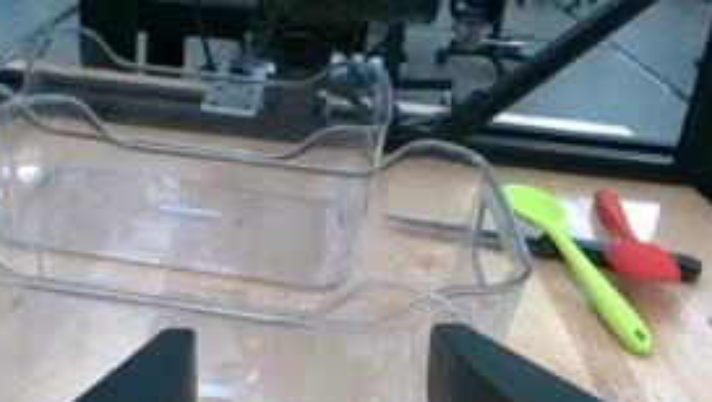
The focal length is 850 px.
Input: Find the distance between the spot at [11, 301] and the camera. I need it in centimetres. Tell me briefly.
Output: Relative to the camera, the spot at [11, 301] sits at a depth of 32.6 cm.
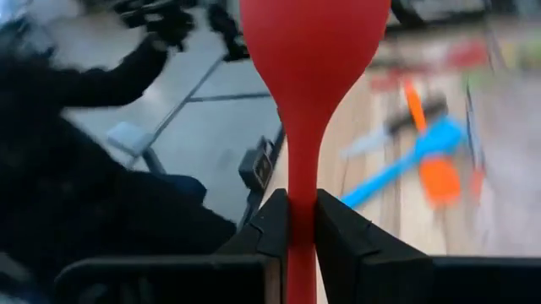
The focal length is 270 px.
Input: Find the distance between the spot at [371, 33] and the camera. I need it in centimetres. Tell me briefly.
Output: Relative to the camera, the spot at [371, 33] sits at a depth of 8.1 cm.
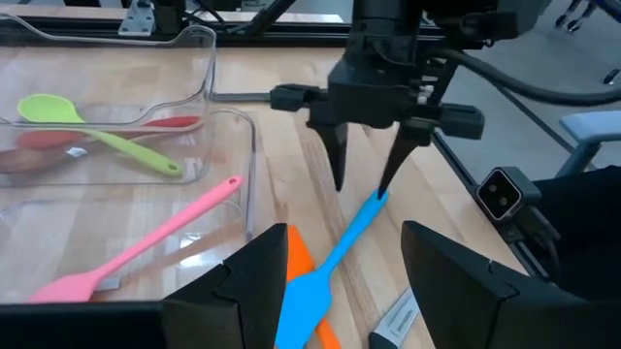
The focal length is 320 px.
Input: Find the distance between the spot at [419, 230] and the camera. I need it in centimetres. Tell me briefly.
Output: Relative to the camera, the spot at [419, 230] sits at a depth of 9.6 cm.
